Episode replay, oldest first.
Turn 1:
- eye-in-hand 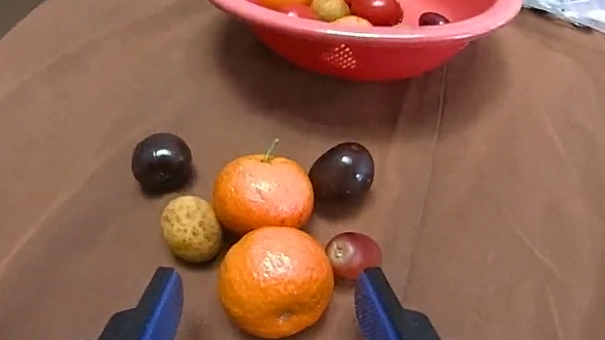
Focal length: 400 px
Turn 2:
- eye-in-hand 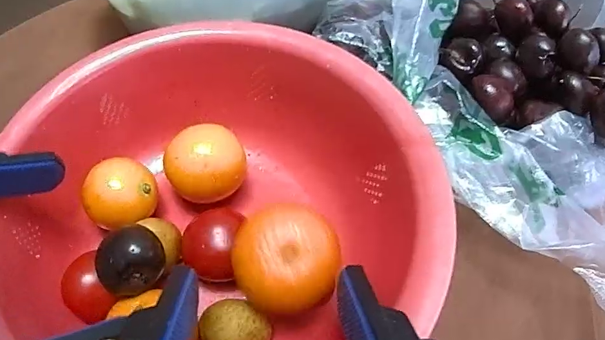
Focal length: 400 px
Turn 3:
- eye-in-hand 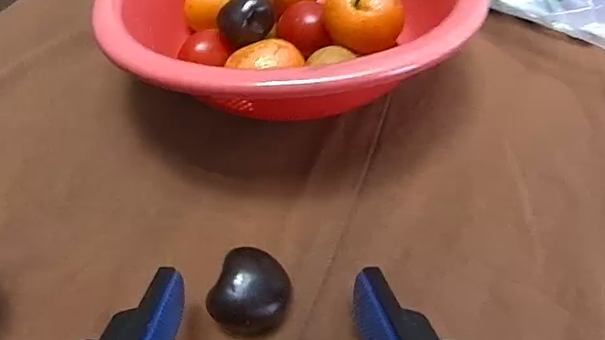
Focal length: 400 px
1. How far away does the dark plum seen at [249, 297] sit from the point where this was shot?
about 12.2 centimetres
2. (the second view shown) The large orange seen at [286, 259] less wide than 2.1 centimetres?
no
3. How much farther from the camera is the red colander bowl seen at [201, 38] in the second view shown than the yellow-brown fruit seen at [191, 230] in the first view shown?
3.9 centimetres
